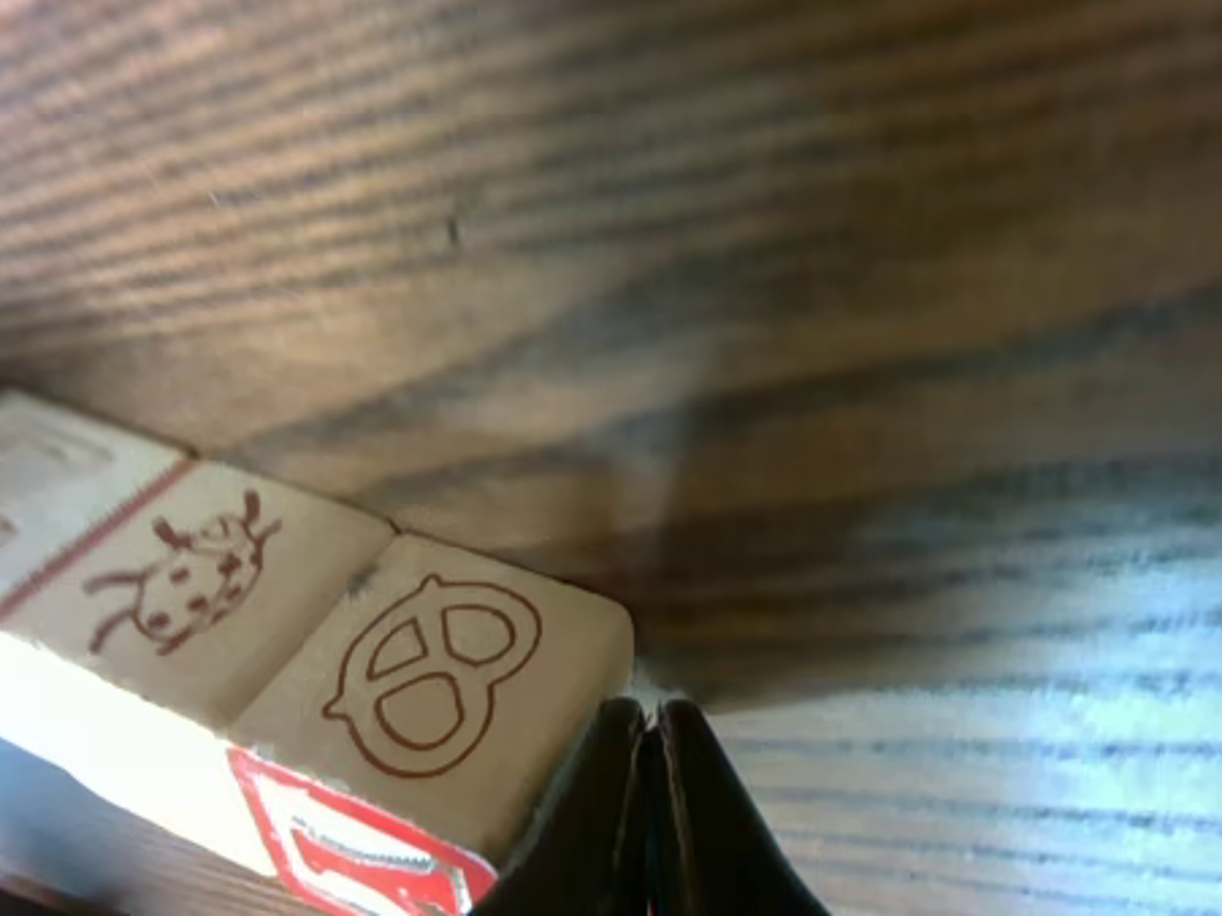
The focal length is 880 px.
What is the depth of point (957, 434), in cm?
6.8
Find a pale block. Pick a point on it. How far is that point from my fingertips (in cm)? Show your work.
Where the fingertips would meet: at (640, 747), depth ≈ 9.5 cm
Pale block: at (424, 711), depth ≈ 8.4 cm
Forward = object depth − fingertip depth = 8.4 − 9.5 = -1.1 cm
Right of the fingertips ≈ -2.1 cm
Down from the fingertips ≈ -0.7 cm
Total distance = √(forward² + right² + down²) = √((-1.1)² + (-2.1)² + (-0.7)²) = 2.5 cm
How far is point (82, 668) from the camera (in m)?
0.086
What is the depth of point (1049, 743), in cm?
8.3
